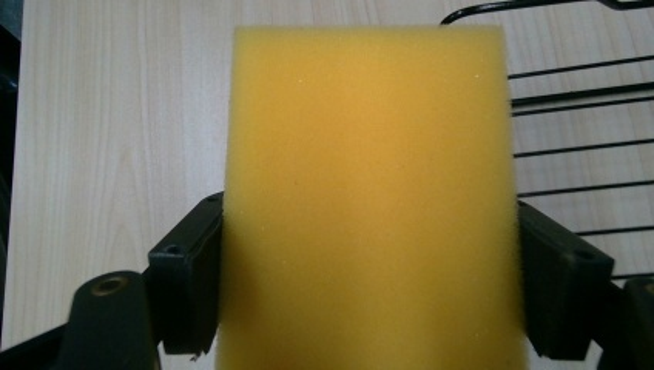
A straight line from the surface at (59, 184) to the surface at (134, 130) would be 5.4cm long.
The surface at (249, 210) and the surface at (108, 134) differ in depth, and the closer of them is the surface at (249, 210).
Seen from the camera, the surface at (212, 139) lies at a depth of 19.3cm.
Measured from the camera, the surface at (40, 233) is 19.2cm away.
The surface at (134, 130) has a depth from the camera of 19.9cm.
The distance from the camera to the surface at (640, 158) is 16.9cm.
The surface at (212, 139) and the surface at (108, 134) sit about 6.5cm from each other.
